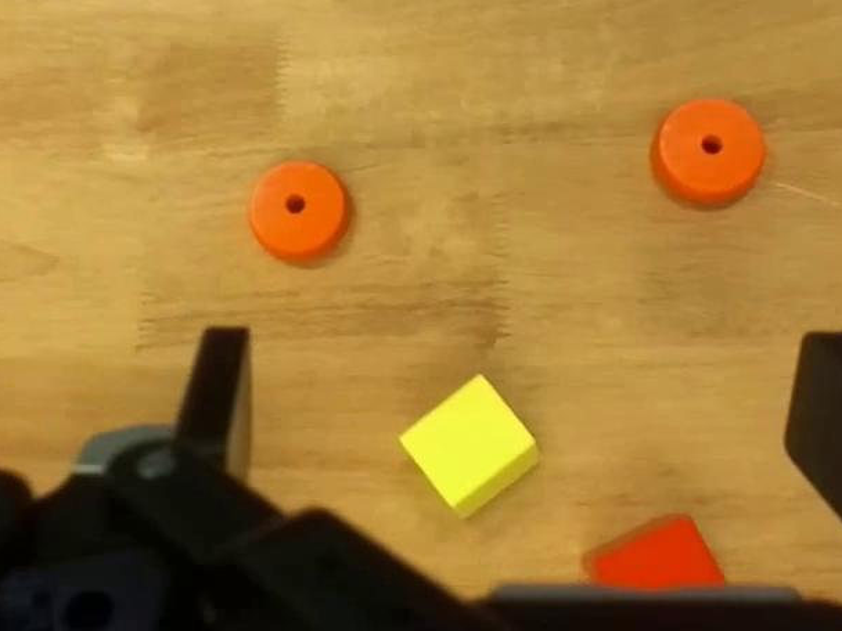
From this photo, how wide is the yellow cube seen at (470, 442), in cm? Around 3.4 centimeters across.
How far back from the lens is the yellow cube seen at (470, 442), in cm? 32.2 centimeters.
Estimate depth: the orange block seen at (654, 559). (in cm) Its depth is about 30.2 centimeters.
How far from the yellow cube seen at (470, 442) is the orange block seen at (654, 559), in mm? Somewhere around 64 millimeters.
